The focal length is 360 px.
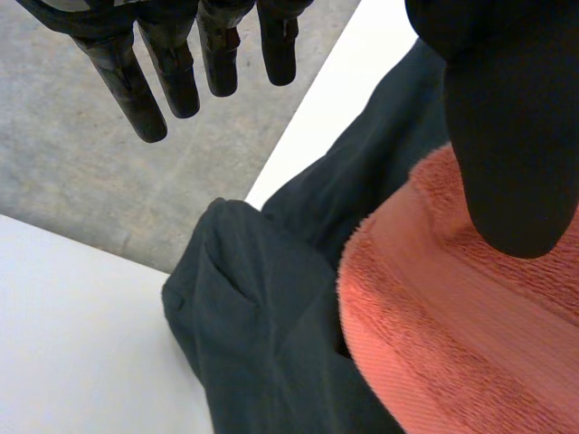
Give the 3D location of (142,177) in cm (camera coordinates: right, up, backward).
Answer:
(-22.6, 6.5, -54.1)

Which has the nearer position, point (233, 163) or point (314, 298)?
point (314, 298)

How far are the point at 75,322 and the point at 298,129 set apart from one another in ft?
1.25

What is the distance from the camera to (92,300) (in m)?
0.43

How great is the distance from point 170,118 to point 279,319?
0.39 metres

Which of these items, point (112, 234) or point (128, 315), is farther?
point (112, 234)

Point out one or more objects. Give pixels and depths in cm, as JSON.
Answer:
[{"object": "dark cloth", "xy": [262, 334], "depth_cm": 28.3}]

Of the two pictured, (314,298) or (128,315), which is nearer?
(314,298)

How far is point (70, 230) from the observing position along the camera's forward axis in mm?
532

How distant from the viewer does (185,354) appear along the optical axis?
357mm

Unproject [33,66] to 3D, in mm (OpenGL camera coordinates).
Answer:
(-327, 196, -448)

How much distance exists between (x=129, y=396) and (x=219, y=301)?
0.419ft

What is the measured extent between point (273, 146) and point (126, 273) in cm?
30.0

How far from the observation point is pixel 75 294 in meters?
0.42

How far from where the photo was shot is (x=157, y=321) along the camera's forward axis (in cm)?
45.8

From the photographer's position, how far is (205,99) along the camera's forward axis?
529 mm

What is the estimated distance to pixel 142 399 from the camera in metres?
0.34

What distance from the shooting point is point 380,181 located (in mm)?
271
